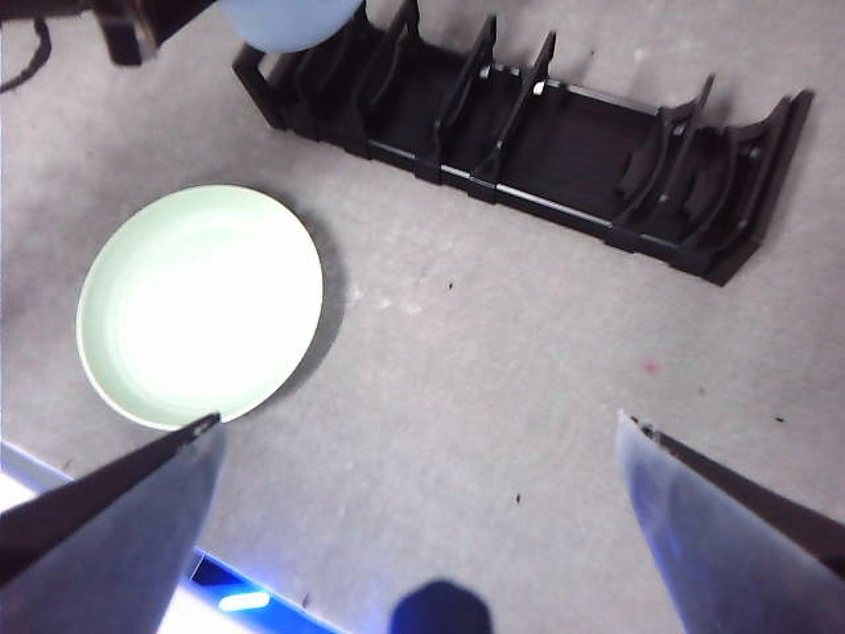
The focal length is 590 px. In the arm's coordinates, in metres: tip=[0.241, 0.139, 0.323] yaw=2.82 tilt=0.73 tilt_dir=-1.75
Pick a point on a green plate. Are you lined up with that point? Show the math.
Green plate: pixel (200, 304)
Going straight down, the gripper lands at: (481, 501)
Gap right in the picture ≈ -0.229 m
Gap up in the picture ≈ 0.155 m
Picture right, in the arm's axes = (cos(yaw), sin(yaw)) = (cos(2.82), sin(2.82)) = (-0.949, 0.316)
Picture up, in the arm's axes = (-sin(yaw), cos(yaw)) = (-0.316, -0.949)
Move = gap right × picture right + gap up × picture up = -0.229 × (-0.949, 0.316) + 0.155 × (-0.316, -0.949) = (0.168, -0.219) m
New position = tip + move = (0.241, 0.139) + (0.168, -0.219) = (0.409, -0.080) m
Distance to move = √(0.168² + (-0.219)²) = 0.276 m
Lined up (within 0.02 m)? 0.276 ≥ 0.02, so no
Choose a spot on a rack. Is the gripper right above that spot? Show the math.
Rack: pixel (528, 126)
Going straight down, the gripper lands at: (481, 501)
Gap right in the picture ≈ 0.045 m
Gap up in the picture ≈ 0.298 m
Picture right, in the arm's axes = (cos(yaw), sin(yaw)) = (cos(2.82), sin(2.82)) = (-0.949, 0.316)
Picture up, in the arm's axes = (-sin(yaw), cos(yaw)) = (-0.316, -0.949)
Move = gap right × picture right + gap up × picture up = 0.045 × (-0.949, 0.316) + 0.298 × (-0.316, -0.949) = (-0.137, -0.269) m
New position = tip + move = (0.241, 0.139) + (-0.137, -0.269) = (0.104, -0.130) m
Distance to move = √((-0.137)² + (-0.269)²) = 0.302 m
Lined up (within 0.02 m)? 0.302 ≥ 0.02, so no
